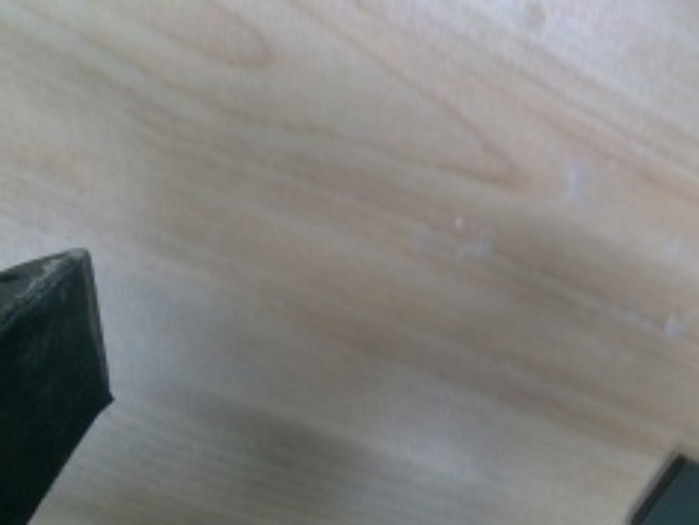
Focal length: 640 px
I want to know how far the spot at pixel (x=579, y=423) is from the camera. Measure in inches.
In this image, the depth of the spot at pixel (x=579, y=423) is roughly 5.2 in.
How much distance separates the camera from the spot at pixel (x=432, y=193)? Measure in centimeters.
The camera sees the spot at pixel (x=432, y=193) at a depth of 11.6 cm.
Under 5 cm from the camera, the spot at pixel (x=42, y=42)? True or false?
false
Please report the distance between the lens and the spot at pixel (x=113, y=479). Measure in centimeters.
The spot at pixel (x=113, y=479) appears at a camera distance of 13.2 cm.
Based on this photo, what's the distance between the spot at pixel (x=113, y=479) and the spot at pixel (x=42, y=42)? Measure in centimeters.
The segment joining the spot at pixel (x=113, y=479) and the spot at pixel (x=42, y=42) has a length of 8.4 cm.
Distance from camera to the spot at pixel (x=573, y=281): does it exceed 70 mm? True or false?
true
